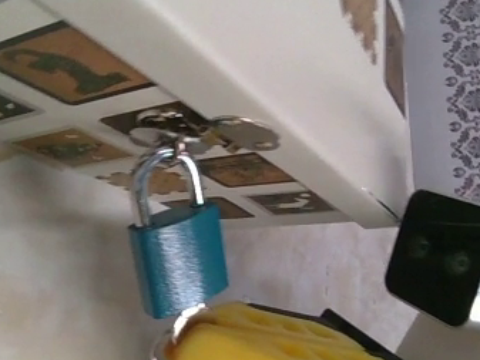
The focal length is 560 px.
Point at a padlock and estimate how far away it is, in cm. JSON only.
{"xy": [178, 245], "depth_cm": 13.7}
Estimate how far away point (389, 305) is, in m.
0.514
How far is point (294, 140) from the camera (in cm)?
13.7
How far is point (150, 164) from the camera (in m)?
0.140
